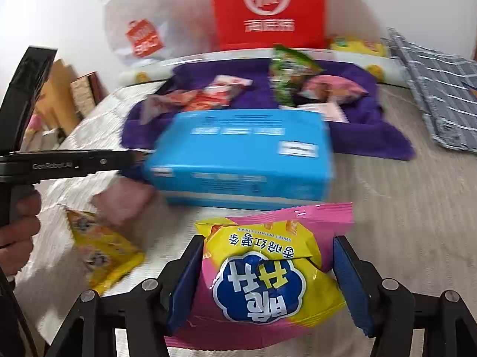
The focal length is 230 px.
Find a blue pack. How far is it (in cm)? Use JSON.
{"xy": [259, 158], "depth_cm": 17.3}
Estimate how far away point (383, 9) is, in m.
0.385
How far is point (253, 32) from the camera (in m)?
0.400
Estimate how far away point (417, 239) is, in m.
0.175
